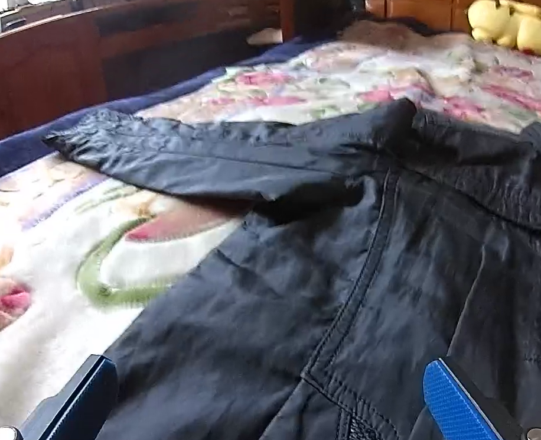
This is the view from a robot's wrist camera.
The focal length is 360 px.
The surface at (134, 81) appears at a camera distance of 118.1 cm.
Looking through the camera, the surface at (513, 28) is about 115.5 cm away.
Seen from the camera, the surface at (491, 416) lies at a depth of 6.9 cm.
Measured from the camera, the surface at (49, 175) is 33.6 cm away.
